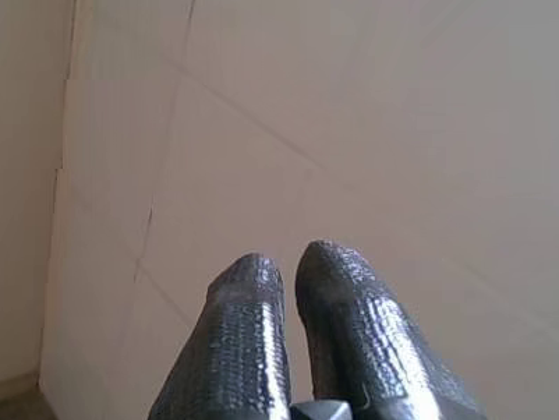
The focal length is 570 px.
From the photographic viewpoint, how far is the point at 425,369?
6.5cm

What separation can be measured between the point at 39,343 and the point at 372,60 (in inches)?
29.49

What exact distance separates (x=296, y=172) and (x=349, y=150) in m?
0.056

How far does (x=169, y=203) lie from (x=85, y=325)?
0.333 meters

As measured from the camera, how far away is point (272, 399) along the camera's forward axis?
0.201 feet

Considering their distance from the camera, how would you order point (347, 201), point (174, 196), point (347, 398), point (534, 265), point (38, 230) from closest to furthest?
point (347, 398) → point (534, 265) → point (347, 201) → point (174, 196) → point (38, 230)

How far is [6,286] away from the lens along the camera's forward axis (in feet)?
2.644

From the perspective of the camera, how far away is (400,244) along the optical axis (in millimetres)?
395

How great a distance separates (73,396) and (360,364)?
92.0 centimetres

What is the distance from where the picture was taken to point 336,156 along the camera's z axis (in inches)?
16.61

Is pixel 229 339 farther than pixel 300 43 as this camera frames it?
No

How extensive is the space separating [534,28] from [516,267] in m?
0.133

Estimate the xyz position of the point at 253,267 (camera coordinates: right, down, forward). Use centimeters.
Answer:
(-0.4, 0.9, 8.9)

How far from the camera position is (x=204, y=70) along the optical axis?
0.516 m

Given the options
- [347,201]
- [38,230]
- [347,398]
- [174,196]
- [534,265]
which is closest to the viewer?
[347,398]

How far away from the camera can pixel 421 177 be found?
0.375m

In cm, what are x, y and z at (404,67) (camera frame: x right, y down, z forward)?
(8.0, -9.1, 37.0)

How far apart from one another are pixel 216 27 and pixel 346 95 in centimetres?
15.5

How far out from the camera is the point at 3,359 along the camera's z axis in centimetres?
85.9

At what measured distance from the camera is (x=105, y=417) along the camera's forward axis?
0.816 meters

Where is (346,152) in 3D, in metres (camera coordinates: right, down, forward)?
(0.048, -0.041, 0.415)

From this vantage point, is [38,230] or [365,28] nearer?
[365,28]

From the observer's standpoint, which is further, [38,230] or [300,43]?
[38,230]
